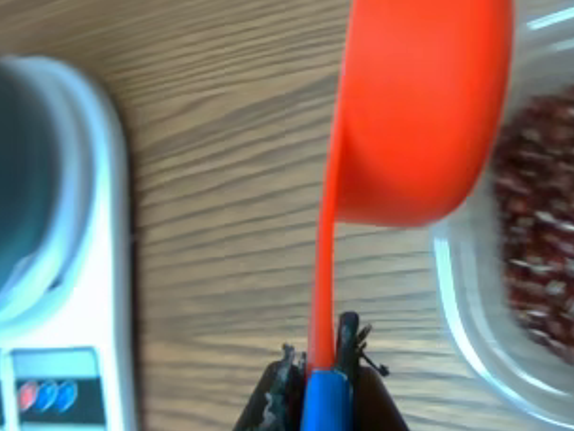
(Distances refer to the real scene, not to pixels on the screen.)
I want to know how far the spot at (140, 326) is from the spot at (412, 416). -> 0.15 metres
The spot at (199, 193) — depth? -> 0.31 metres
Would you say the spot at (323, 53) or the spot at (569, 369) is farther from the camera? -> the spot at (323, 53)
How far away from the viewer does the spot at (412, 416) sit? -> 0.25 metres
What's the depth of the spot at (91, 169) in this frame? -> 0.32 metres
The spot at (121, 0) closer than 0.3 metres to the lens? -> nope
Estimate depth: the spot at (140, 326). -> 0.33 metres
